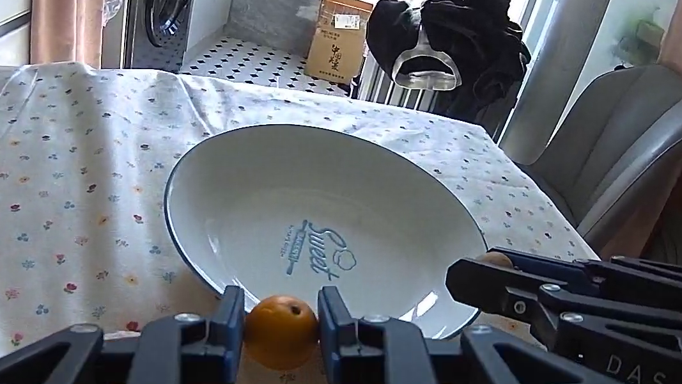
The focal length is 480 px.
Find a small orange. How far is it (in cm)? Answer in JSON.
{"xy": [280, 333], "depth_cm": 12.6}
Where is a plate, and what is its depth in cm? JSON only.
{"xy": [269, 209], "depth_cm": 32.6}
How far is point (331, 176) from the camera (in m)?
0.359
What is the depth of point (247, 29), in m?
2.812
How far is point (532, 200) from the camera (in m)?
0.443
